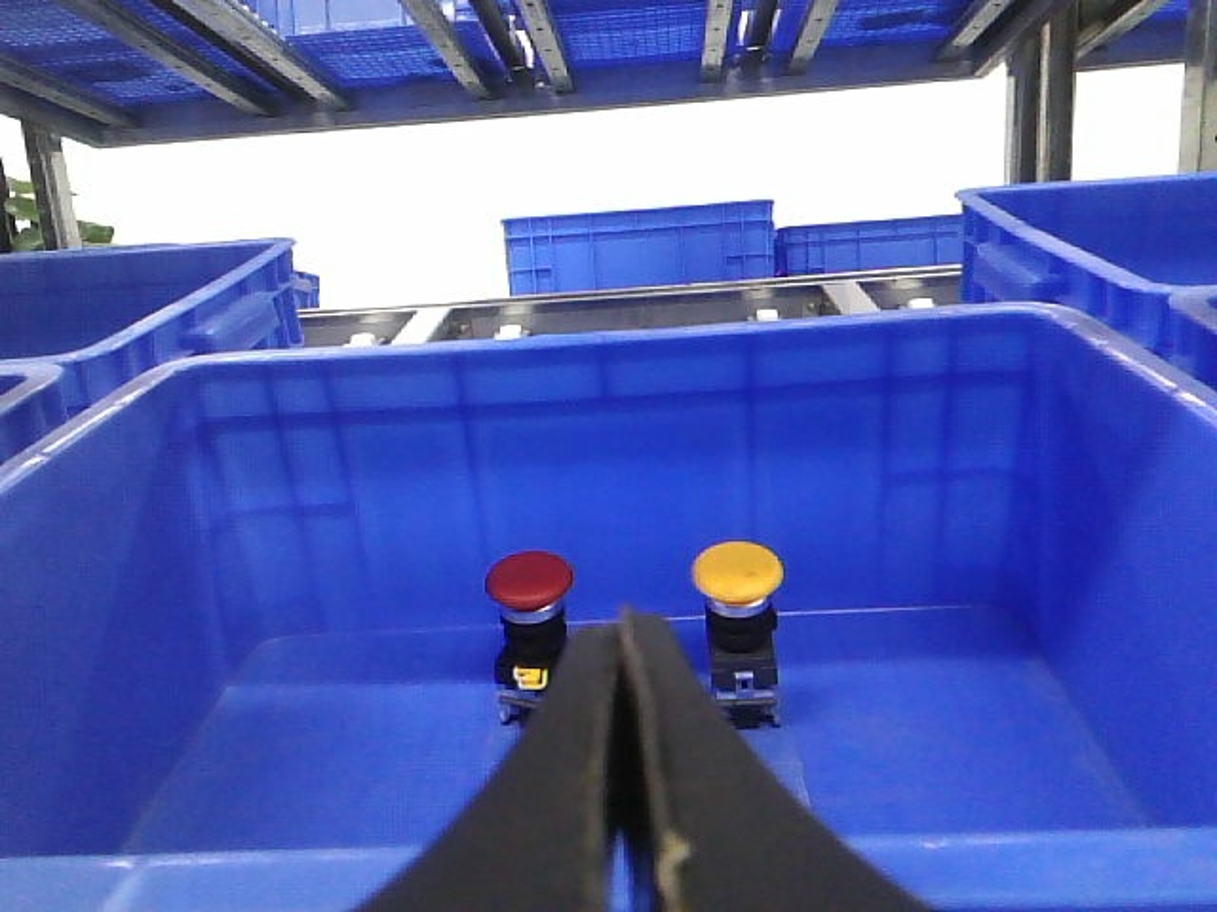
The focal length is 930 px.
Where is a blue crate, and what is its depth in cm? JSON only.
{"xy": [248, 551], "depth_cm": 47.3}
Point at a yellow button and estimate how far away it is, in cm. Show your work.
Position in the image: (733, 570)
Edges: (693, 573), (782, 573)
Span in pixels = 782 - 693 = 89 px
Real span ≈ 3.7 cm
Distance from the camera = focal length · real span / span in pixels = 930 · 3.7 / 89 = 38.7 cm
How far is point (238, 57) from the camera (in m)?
1.569
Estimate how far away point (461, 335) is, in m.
1.056
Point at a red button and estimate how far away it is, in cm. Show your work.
Position in the image: (525, 580)
Edges: (485, 581), (571, 581)
Span in pixels = 571 - 485 = 86 px
Real span ≈ 3.7 cm
Distance from the camera = focal length · real span / span in pixels = 930 · 3.7 / 86 = 40.0 cm
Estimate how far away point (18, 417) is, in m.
0.407
